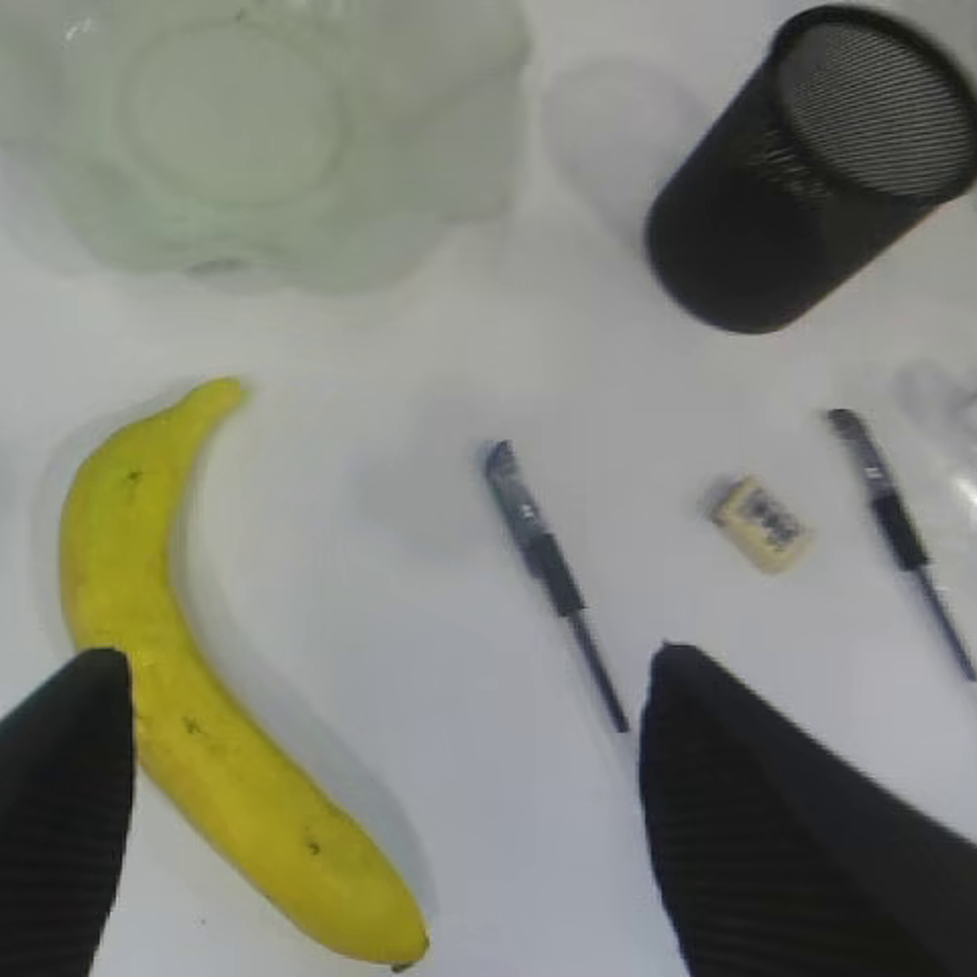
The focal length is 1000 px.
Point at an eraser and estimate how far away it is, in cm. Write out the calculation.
Location: (762, 526)
Edges: (724, 491), (793, 560)
Span in the image = √((793 - 724)² + (560 - 491)²) = 98 px
Physical span ≈ 3.6 cm
Distance from the camera = focal length × physical span / span in the image = 1000 × 3.6 / 98 = 36.7 cm
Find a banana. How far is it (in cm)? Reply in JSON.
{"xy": [218, 733], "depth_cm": 29.6}
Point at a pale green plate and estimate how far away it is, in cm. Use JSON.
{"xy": [226, 133], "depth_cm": 40.5}
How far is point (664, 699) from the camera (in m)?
0.11
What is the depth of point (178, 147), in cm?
39.9
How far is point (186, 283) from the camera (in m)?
0.38
